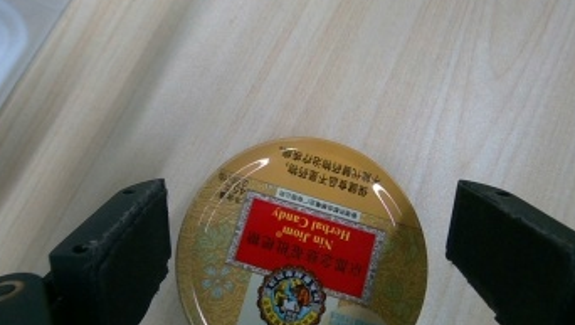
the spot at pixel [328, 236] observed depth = 4 inches.
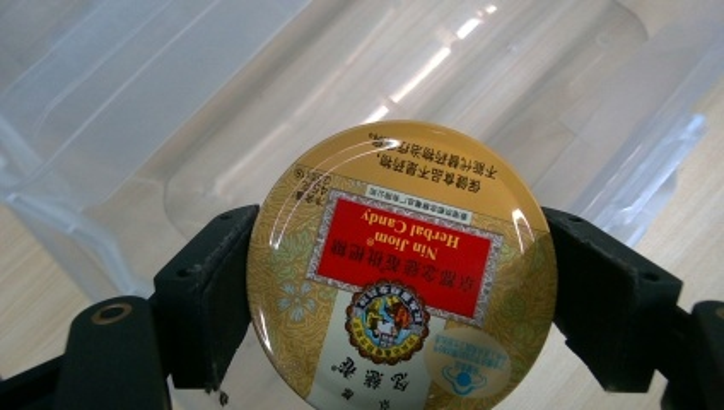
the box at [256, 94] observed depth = 10 inches.
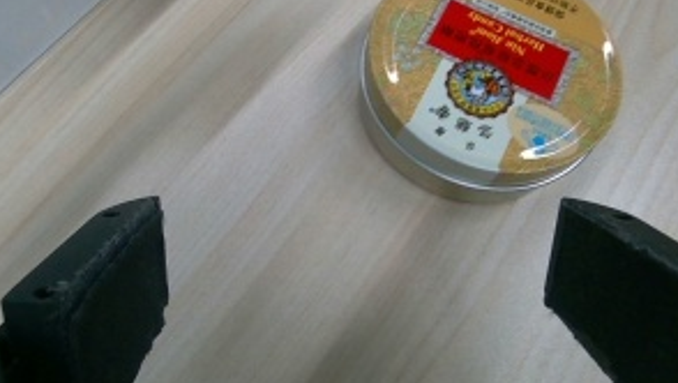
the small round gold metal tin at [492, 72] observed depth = 5 inches.
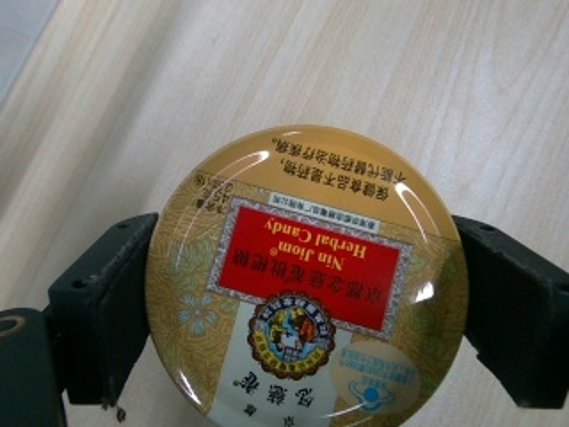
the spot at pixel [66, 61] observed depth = 5 inches.
